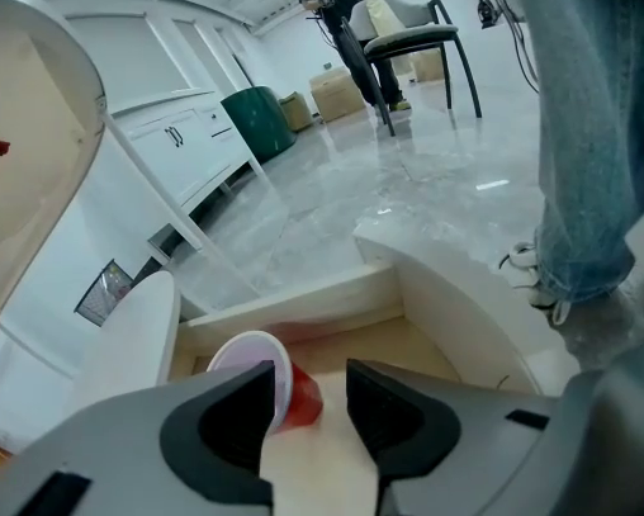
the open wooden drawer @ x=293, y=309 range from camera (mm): 155
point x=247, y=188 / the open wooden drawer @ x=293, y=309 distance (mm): 1363
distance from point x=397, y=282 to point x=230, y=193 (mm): 1669
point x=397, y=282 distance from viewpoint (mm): 134
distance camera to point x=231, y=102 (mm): 1245
